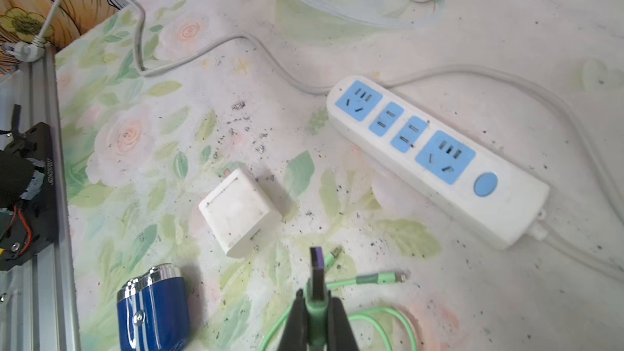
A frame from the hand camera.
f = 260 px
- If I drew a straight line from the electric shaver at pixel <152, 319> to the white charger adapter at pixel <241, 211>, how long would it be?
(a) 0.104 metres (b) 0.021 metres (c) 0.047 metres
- a
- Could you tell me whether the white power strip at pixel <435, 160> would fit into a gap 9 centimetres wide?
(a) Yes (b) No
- a
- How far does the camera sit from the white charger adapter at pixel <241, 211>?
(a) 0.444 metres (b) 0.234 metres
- b
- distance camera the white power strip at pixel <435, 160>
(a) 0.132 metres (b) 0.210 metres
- b
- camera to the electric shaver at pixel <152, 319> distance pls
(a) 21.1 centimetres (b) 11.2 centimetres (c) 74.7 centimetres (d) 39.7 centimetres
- a
